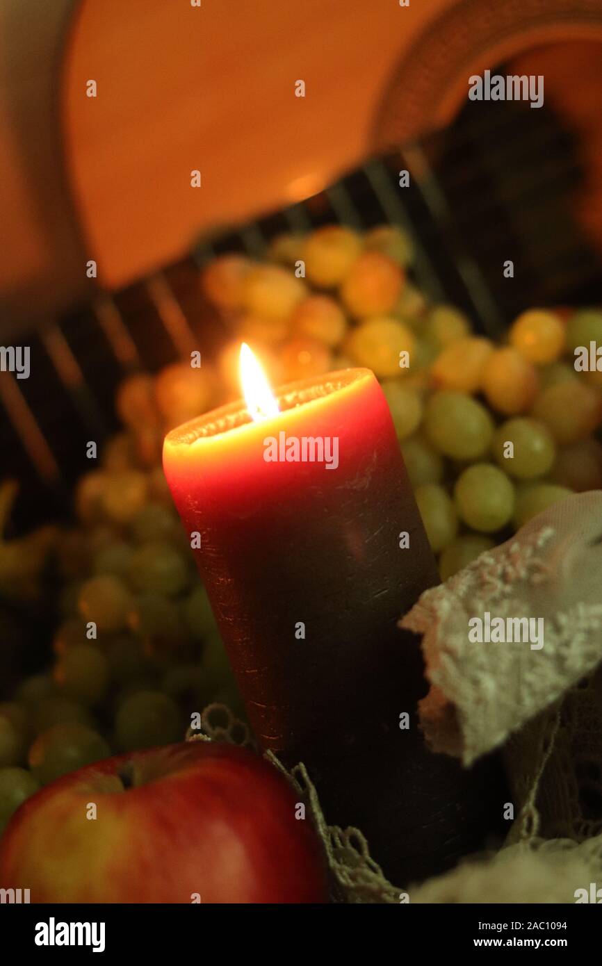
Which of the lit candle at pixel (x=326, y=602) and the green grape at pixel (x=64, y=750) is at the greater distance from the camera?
green grape
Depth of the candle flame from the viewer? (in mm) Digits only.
354
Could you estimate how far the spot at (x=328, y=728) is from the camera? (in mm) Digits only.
346
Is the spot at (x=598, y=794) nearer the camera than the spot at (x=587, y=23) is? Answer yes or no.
Yes
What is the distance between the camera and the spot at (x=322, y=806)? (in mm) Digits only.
353
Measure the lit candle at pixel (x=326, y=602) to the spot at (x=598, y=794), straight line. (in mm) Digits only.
97
